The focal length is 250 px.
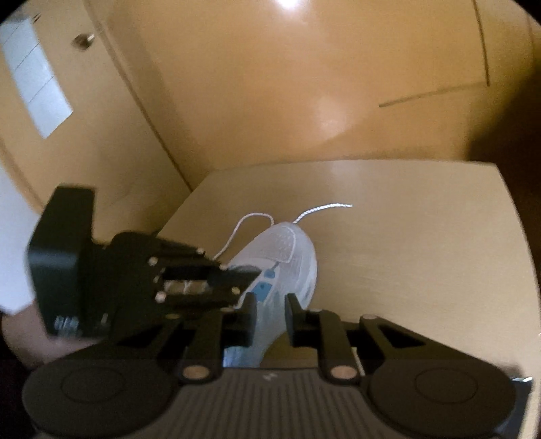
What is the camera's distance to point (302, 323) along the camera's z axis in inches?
3.69

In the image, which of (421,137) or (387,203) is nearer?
(387,203)

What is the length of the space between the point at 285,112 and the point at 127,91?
0.653m

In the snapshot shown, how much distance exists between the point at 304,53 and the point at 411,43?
207mm

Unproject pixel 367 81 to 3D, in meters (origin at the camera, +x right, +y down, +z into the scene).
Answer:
(0.180, -0.289, 0.375)

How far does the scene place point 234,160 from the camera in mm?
563

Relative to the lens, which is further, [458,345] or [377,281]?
[377,281]

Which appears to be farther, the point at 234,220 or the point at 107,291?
the point at 234,220

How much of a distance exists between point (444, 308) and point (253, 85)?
0.465 metres

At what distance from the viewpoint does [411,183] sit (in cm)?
33.4

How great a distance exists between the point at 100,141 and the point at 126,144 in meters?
0.120

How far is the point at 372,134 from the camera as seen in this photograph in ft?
1.490

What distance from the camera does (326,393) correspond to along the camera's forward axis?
0.154ft

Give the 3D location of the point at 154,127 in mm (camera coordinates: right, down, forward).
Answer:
(-430, -409, 805)

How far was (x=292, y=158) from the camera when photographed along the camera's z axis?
1.705ft

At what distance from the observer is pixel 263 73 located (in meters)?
0.393

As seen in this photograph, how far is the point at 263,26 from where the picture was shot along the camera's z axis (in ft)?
1.064

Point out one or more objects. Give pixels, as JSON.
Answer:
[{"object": "pale window", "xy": [34, 84]}]
